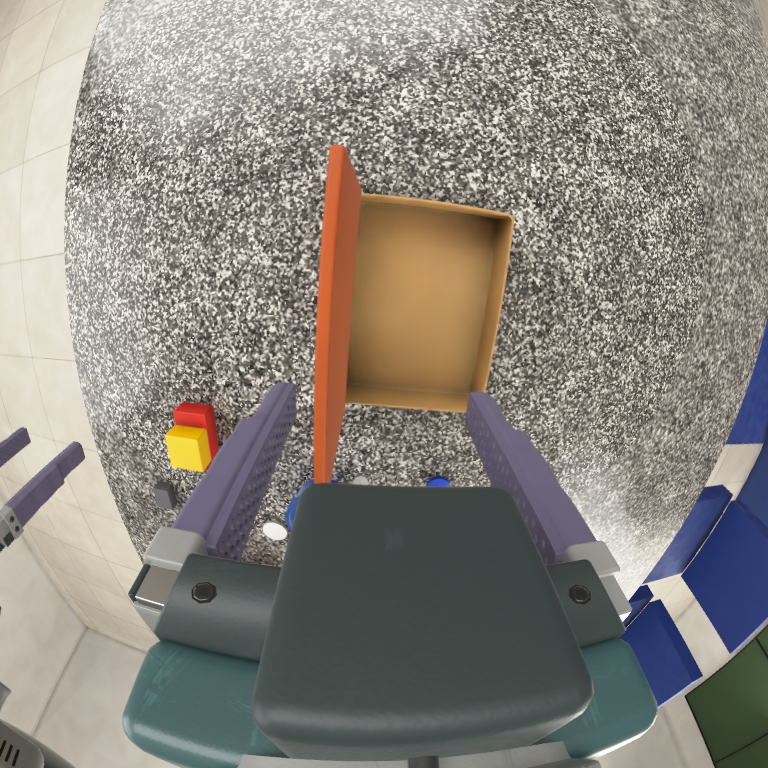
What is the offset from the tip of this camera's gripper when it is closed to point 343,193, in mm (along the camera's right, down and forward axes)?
(-21, -111, 5)

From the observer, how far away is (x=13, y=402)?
1.33 m

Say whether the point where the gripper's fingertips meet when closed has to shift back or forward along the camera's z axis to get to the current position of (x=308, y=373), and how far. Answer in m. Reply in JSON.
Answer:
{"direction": "forward", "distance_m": 0.264}

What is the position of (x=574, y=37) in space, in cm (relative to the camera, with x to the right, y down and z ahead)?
(24.2, -44.0, 25.9)

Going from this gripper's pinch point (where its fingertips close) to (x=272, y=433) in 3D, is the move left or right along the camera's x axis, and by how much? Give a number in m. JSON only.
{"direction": "left", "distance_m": 0.039}

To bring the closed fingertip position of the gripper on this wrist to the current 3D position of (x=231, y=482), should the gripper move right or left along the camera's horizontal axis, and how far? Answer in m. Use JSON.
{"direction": "left", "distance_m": 0.042}

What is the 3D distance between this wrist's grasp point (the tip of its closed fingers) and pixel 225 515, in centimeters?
9.8

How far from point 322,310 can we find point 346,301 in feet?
0.31

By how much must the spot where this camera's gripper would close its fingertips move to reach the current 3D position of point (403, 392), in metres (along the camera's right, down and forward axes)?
(0.024, 0.001, 0.260)

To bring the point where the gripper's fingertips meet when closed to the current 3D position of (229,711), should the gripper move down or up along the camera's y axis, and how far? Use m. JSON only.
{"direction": "down", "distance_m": 0.034}

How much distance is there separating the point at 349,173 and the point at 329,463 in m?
0.19

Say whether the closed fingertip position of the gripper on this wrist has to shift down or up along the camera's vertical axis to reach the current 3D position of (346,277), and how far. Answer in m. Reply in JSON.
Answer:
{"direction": "up", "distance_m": 0.086}

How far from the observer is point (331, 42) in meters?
0.28

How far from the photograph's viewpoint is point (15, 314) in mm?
1141

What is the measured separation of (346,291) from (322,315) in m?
0.09

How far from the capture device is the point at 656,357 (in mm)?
425

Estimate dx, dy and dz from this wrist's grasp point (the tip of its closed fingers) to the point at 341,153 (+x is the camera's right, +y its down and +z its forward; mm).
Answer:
(-20, -124, -14)

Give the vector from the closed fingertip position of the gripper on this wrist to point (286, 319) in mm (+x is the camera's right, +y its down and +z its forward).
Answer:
(-113, -84, 238)

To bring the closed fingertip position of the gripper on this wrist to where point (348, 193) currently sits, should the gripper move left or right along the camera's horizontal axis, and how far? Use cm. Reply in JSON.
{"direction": "left", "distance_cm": 2.1}

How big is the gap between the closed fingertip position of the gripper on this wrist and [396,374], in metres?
0.26
